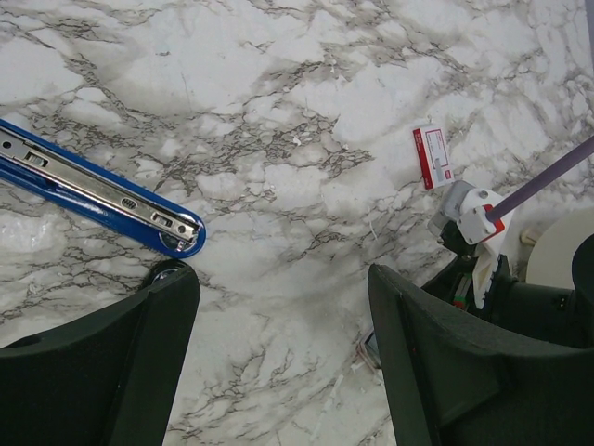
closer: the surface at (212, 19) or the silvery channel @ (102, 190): silvery channel @ (102, 190)
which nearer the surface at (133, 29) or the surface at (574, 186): surface at (133, 29)
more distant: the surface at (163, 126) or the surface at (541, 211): surface at (541, 211)
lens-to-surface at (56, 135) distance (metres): 0.239
